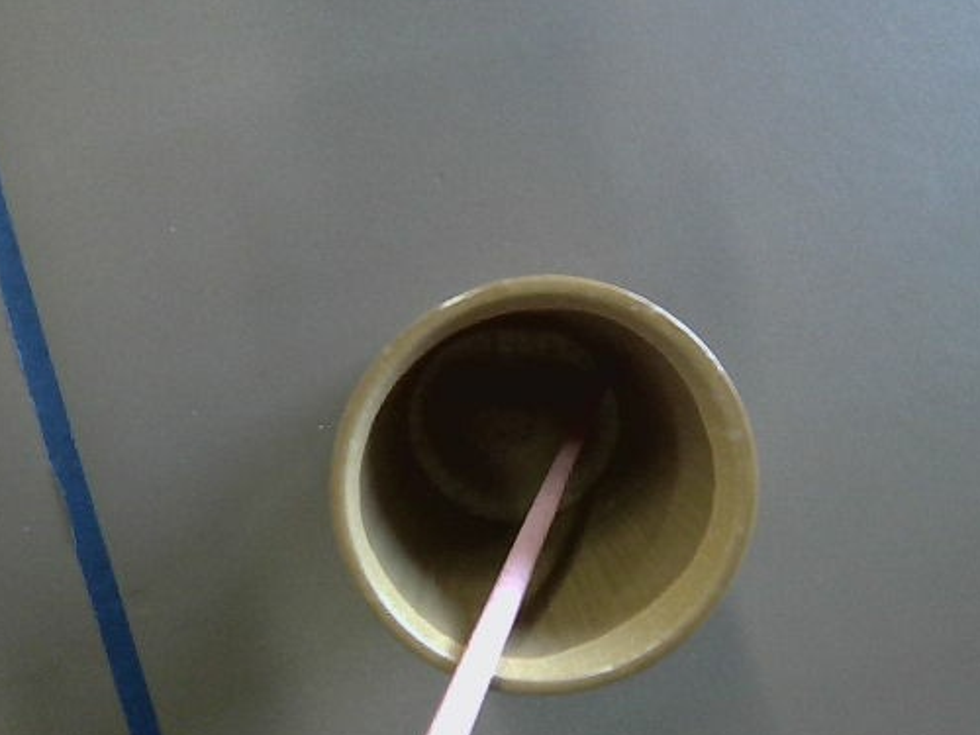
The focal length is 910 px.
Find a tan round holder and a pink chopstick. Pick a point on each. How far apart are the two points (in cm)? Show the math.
Tan round holder: at (724, 467), depth ≈ 18.3 cm
Pink chopstick: at (475, 667), depth ≈ 17.6 cm
Gap across the image ≈ 6.3 cm
Depth gap = 18.3 − 17.6 = 0.7 cm
Total distance = √(gap across the image² + depth gap²) = √(6.3² + 0.7²) = 6.3 cm
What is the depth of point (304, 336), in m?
0.303
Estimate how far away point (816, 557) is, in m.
0.311
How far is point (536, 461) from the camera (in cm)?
29.9
